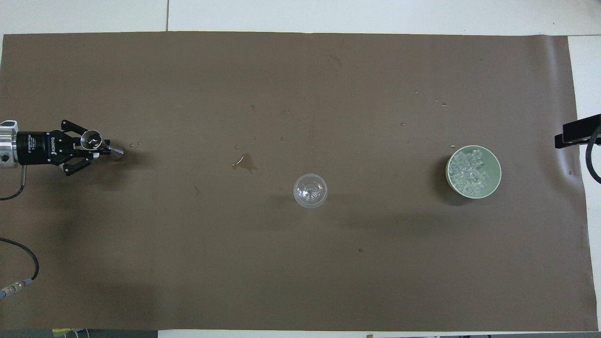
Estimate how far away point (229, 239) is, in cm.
84.1
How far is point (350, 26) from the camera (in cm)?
90.7
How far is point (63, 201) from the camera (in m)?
0.847
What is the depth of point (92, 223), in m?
0.842
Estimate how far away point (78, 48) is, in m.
0.893
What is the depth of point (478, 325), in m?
0.812
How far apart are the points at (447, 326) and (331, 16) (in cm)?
88.4
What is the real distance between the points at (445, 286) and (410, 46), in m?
0.644
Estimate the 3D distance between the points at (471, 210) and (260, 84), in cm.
65.4
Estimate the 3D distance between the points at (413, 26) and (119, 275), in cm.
103.1
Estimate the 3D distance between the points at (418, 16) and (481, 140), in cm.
38.9
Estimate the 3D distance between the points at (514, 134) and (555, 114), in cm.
12.6
